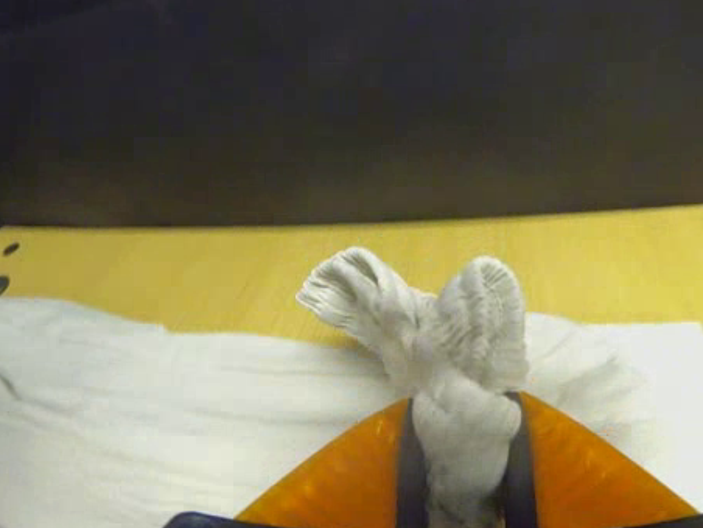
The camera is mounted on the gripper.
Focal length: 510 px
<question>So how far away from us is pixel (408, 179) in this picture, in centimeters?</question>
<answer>41.1 centimetres</answer>
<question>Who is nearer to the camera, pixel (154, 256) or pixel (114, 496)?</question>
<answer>Pixel (114, 496)</answer>
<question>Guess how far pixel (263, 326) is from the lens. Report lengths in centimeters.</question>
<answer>35.2 centimetres</answer>
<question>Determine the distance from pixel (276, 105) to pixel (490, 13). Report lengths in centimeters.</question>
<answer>18.0 centimetres</answer>
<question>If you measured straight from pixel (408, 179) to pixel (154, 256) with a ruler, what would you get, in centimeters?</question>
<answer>25.4 centimetres</answer>
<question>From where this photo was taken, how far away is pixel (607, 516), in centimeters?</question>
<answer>7.7 centimetres</answer>
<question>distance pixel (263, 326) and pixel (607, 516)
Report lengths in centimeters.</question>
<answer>29.6 centimetres</answer>
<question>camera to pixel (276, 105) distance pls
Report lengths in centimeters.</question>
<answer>36.7 centimetres</answer>
